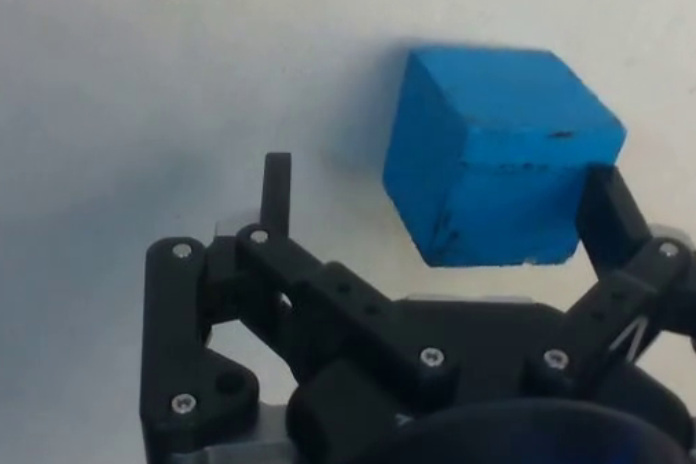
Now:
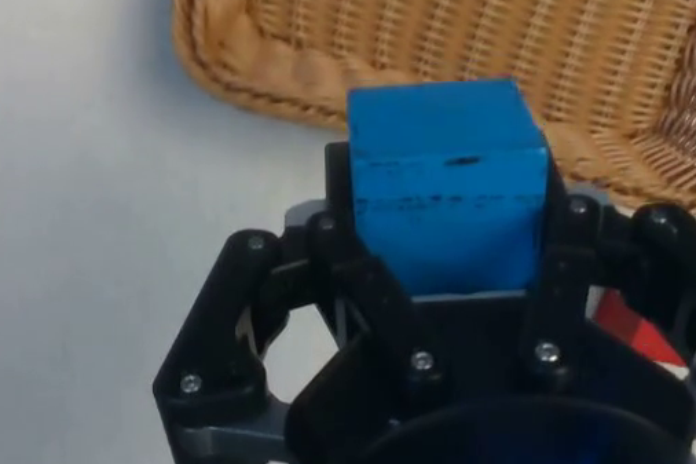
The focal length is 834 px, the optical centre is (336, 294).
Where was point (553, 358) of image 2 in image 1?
moved
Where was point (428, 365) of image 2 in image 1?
moved
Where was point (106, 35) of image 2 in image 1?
out of view
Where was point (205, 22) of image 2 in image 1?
out of view
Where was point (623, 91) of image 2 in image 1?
out of view
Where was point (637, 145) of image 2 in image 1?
out of view
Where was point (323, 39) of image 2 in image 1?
out of view
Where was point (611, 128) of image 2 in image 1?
out of view
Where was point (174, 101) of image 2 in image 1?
out of view
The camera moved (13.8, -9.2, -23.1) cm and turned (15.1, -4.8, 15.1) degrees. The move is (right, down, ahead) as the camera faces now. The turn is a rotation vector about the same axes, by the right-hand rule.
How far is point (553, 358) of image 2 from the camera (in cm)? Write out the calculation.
In image 1: it moved, so can't triangulate
Depth by eye ~ 13.3 cm
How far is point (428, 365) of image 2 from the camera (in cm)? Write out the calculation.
In image 1: it moved, so can't triangulate
Depth by eye ~ 13.5 cm
